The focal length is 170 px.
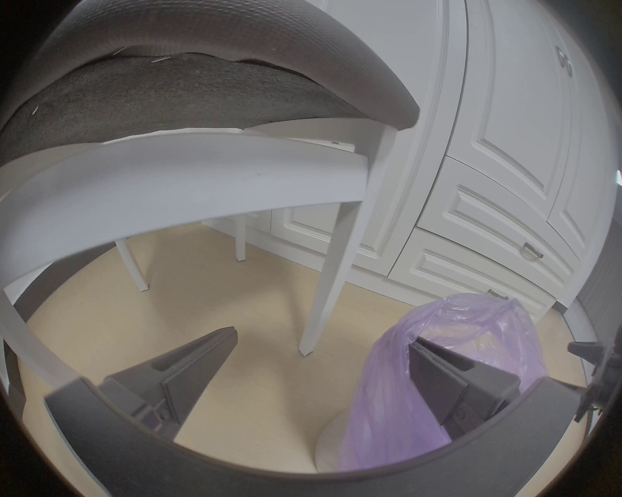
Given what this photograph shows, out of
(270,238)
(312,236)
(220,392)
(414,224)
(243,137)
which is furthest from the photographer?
(270,238)

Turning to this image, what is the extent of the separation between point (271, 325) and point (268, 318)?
0.02 meters

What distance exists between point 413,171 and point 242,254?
0.54 metres

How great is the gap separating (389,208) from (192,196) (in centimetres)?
41.2

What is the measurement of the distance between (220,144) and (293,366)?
1.274 ft

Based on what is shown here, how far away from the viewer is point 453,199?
30.9 centimetres

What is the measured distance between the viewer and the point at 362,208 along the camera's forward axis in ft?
0.49

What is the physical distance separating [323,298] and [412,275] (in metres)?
0.36

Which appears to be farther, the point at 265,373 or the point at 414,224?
the point at 414,224

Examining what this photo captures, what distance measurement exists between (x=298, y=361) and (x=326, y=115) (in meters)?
0.42

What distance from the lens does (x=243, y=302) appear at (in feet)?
1.38

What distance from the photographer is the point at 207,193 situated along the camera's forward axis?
66 mm

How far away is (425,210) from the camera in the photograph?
34.9cm

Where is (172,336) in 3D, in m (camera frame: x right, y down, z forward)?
(-0.320, 0.202, 0.291)

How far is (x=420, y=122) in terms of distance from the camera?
267mm

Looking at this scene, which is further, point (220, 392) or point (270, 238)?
point (270, 238)

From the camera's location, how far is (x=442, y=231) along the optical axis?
13.91 inches

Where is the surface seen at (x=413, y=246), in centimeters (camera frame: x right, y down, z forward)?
(27.4, -0.8, 40.5)

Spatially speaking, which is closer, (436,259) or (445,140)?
(445,140)

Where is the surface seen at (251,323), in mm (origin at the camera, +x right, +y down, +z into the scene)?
(-146, 180, 377)

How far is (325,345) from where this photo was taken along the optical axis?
1.196 ft

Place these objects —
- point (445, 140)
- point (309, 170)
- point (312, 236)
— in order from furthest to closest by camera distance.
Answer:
point (312, 236), point (445, 140), point (309, 170)

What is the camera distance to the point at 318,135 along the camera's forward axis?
0.532 ft
